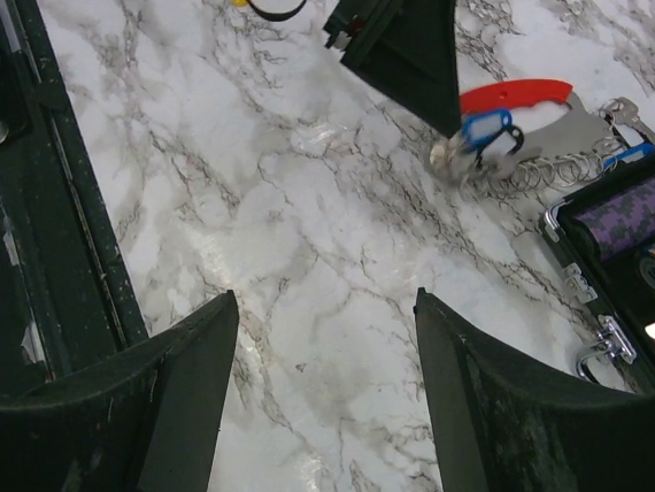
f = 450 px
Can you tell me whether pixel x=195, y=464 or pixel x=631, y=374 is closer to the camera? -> Pixel x=195, y=464
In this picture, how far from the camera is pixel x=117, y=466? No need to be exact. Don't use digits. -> Seventy-one millimetres
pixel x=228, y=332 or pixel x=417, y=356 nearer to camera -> Pixel x=228, y=332
